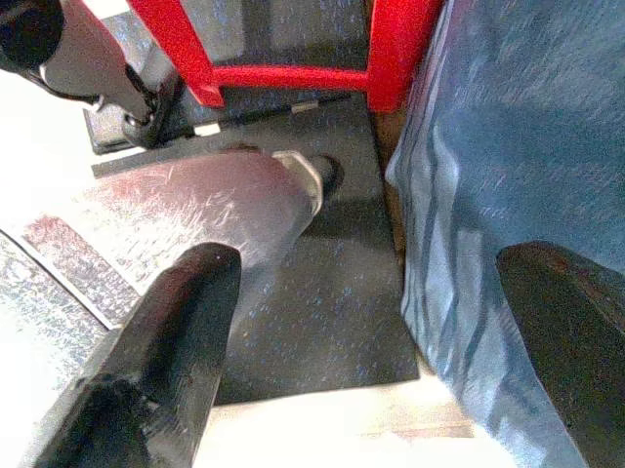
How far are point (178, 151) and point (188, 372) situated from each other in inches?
24.65

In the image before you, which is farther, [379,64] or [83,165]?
[83,165]

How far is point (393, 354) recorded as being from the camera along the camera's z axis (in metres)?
0.64

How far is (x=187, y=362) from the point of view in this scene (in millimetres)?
65

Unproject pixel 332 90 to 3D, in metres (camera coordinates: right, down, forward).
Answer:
(0.033, -0.209, 0.594)

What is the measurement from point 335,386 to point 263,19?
1.953 ft

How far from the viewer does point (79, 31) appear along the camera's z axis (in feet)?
1.23

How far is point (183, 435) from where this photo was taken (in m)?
0.06

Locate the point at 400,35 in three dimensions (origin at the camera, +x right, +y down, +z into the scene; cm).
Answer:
(9.3, -19.8, 40.1)

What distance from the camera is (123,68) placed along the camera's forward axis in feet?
1.61

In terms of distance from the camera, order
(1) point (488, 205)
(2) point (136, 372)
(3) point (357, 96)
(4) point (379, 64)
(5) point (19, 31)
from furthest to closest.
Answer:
(3) point (357, 96) > (4) point (379, 64) > (5) point (19, 31) > (1) point (488, 205) > (2) point (136, 372)

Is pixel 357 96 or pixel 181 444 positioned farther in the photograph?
pixel 357 96

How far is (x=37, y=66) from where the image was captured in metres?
0.34

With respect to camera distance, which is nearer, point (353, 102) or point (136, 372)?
point (136, 372)

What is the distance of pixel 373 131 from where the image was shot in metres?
0.62

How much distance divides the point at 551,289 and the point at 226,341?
0.238 ft

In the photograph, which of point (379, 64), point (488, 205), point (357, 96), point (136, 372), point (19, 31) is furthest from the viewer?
point (357, 96)

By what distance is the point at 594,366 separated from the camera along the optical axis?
69 millimetres

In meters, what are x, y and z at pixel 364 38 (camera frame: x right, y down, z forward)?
(0.080, -0.281, 0.578)

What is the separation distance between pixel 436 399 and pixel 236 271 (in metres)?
0.64

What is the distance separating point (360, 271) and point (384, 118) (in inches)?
9.93

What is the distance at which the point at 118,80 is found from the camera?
48.1 cm

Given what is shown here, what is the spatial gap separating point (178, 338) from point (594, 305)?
0.07 meters
